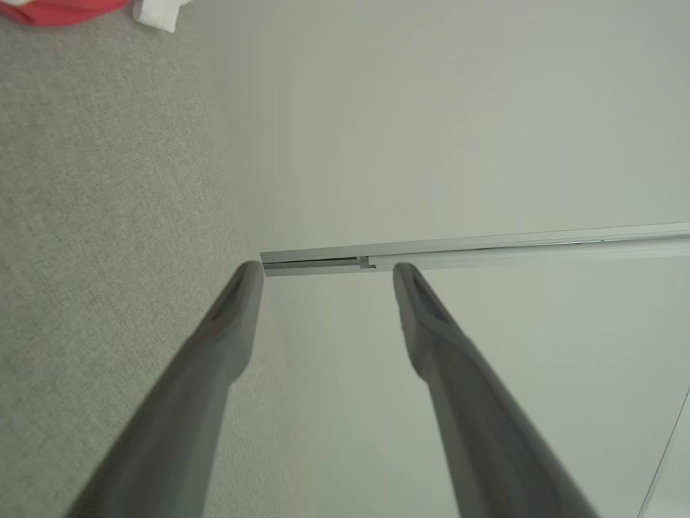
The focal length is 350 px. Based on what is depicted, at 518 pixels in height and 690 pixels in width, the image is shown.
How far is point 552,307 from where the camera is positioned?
0.792 meters

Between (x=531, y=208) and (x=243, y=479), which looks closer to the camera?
(x=243, y=479)

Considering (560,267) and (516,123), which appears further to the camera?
(560,267)

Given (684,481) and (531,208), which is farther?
(684,481)

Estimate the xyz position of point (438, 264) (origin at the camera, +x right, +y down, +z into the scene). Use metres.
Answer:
(0.204, 0.011, 0.768)

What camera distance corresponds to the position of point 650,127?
2.034 ft

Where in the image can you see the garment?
(61, 8)

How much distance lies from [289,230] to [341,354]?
35.9 cm

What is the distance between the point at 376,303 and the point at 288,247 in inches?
9.49

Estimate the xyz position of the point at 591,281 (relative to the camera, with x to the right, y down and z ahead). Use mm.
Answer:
(531, 49, 757)

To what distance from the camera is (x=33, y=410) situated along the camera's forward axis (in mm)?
137

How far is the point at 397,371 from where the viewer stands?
36.25 inches

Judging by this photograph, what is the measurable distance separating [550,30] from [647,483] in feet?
3.985

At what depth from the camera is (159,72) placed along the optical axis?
0.233 m

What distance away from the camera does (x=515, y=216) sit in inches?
28.02

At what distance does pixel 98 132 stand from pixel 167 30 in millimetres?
103

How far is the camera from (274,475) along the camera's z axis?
0.414 m

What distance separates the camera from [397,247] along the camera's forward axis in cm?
75.6
